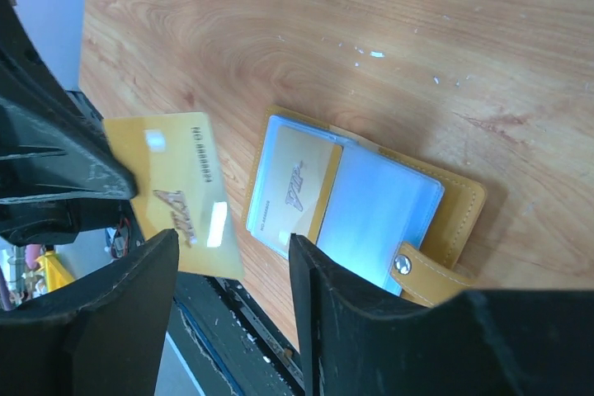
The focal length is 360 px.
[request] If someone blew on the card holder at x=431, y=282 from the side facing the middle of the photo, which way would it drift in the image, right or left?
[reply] Right.
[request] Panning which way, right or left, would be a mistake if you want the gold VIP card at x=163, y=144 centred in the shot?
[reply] Right.
